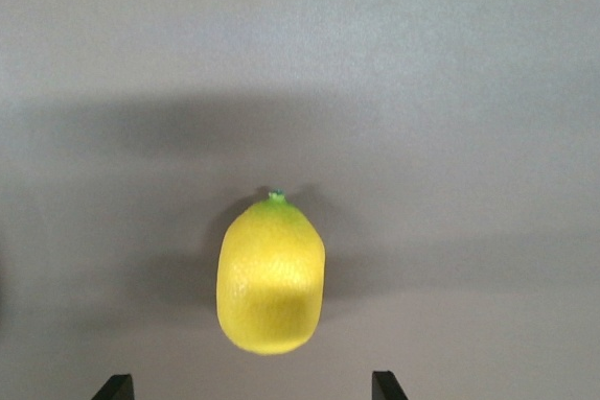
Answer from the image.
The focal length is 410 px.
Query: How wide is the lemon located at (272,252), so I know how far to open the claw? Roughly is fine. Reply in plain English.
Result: The lemon located at (272,252) has a width of 2 inches.
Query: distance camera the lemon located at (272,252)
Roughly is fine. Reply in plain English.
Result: In camera coordinates, the lemon located at (272,252) has a depth of 8 inches.
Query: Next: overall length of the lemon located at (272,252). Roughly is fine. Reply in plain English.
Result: Tip to tip, the lemon located at (272,252) measures about 3 inches.
